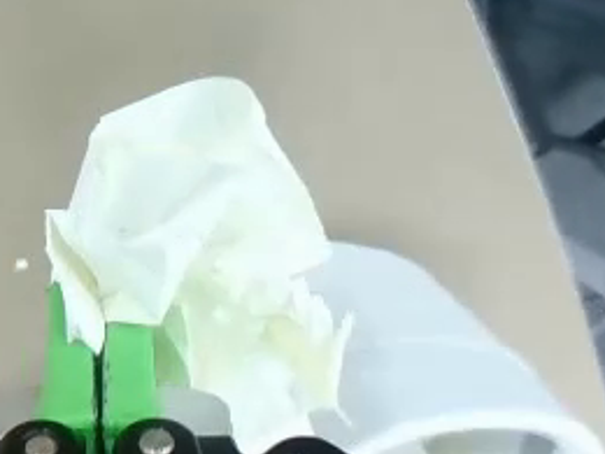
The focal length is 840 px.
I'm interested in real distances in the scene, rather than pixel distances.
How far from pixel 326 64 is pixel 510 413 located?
0.153m

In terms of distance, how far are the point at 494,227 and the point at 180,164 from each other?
26.3 cm

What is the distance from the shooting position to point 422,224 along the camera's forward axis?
1.225 feet

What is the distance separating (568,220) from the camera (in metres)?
1.570

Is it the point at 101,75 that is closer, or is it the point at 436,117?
the point at 101,75

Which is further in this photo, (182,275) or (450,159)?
(450,159)

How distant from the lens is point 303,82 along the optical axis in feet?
1.079

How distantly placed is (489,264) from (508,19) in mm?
951

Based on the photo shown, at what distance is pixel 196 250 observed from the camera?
5.67 inches

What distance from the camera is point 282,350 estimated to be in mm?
156

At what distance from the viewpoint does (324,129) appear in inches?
13.38

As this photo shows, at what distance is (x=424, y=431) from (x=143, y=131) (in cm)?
13.8

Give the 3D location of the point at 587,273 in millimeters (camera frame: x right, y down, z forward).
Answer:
(382, 67, 1091)

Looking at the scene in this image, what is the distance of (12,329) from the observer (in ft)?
1.087

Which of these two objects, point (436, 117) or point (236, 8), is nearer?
point (236, 8)

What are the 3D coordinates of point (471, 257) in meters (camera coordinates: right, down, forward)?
(0.079, 0.015, 0.390)

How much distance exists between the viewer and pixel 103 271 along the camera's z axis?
140mm

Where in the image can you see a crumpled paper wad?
(191, 245)
